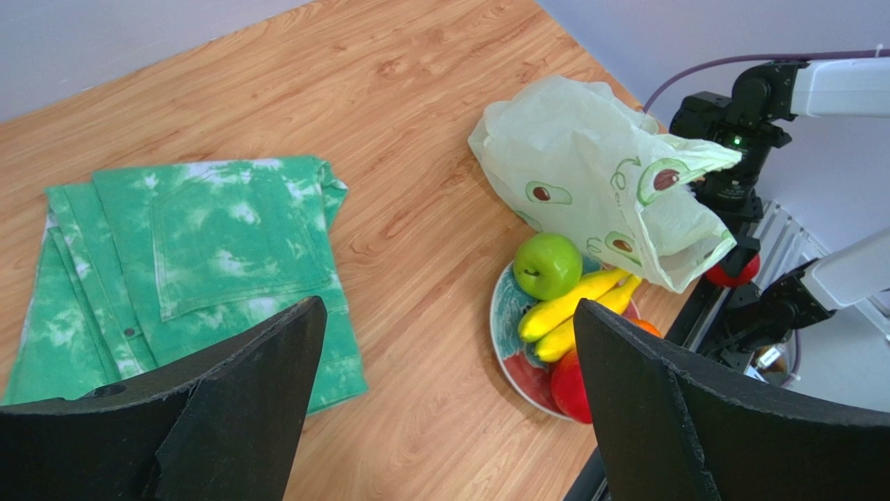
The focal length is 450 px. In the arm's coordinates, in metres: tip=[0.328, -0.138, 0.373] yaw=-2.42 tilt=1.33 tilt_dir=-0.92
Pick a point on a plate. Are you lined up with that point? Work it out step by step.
Plate: pixel (509, 339)
Spot straight below the gripper: (350, 419)
Gap right in the picture ≈ 0.176 m
Gap up in the picture ≈ 0.096 m
Picture right, in the arm's axes = (cos(yaw), sin(yaw)) = (cos(-2.42), sin(-2.42)) = (-0.751, -0.661)
Picture up, in the arm's axes = (-sin(yaw), cos(yaw)) = (0.661, -0.751)
Move = gap right × picture right + gap up × picture up = 0.176 × (-0.751, -0.661) + 0.096 × (0.661, -0.751) = (-0.069, -0.188) m
Target = tip + move = (0.328, -0.138) + (-0.069, -0.188) = (0.259, -0.326) m
Distance to move = √((-0.069)² + (-0.188)²) = 0.200 m
Lined up (within 0.02 m)? 0.200 ≥ 0.02, so no
